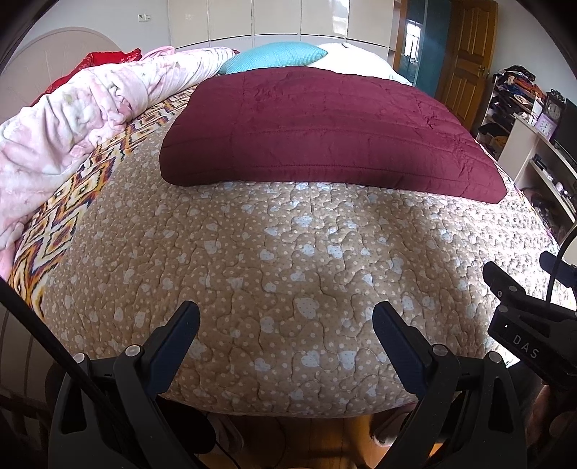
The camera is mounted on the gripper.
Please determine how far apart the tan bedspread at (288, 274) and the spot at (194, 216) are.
0.129 m
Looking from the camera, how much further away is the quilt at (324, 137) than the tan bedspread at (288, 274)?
0.034 m
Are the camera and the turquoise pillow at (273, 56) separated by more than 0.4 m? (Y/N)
Y
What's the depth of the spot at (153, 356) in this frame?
0.062 m
